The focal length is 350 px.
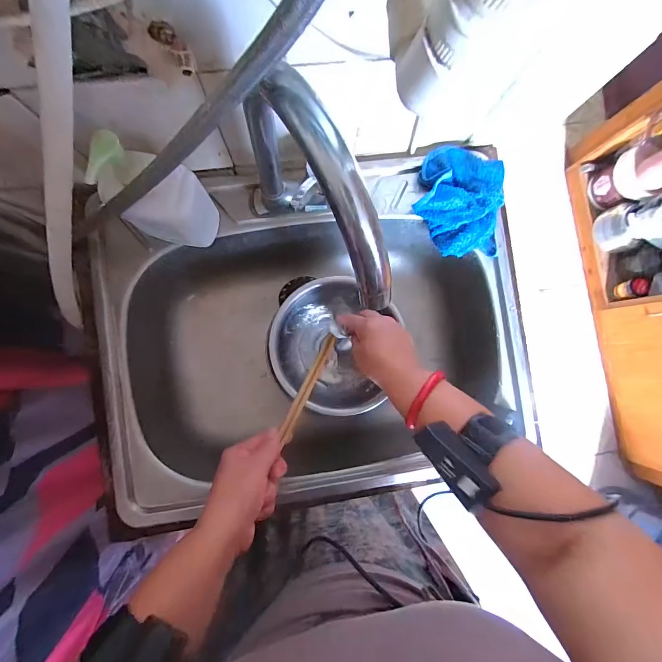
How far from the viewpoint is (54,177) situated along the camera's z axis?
260 millimetres

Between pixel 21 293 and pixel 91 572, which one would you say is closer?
pixel 21 293

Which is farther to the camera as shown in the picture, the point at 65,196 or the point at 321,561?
the point at 321,561

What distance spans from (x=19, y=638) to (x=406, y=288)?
2.186 ft

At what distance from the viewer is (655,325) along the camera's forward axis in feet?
3.156

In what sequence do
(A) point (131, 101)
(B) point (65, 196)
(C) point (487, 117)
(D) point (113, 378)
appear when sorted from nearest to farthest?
(B) point (65, 196) → (A) point (131, 101) → (D) point (113, 378) → (C) point (487, 117)

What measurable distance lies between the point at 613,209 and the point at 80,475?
4.745ft

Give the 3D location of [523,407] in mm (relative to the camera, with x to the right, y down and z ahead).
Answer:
(250, 100, 453)

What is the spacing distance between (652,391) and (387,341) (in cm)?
109.0

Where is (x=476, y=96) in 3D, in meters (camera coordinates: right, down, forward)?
(0.512, -0.825, 1.229)

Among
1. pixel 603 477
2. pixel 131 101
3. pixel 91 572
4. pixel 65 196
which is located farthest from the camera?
pixel 603 477

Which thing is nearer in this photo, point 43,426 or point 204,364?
point 43,426

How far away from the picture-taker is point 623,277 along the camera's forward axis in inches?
42.80

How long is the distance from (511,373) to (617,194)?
97.4 cm

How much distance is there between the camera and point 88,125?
34.9cm

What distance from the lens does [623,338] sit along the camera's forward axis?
3.529 feet

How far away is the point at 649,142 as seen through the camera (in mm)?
951

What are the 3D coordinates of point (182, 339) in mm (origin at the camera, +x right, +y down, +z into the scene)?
(-228, 12, 536)

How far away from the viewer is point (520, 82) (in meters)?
1.160

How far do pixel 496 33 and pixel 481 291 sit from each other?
1.125m

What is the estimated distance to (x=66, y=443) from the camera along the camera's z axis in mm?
469

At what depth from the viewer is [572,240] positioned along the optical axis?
124.2 centimetres

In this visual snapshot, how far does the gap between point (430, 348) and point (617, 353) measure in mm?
914
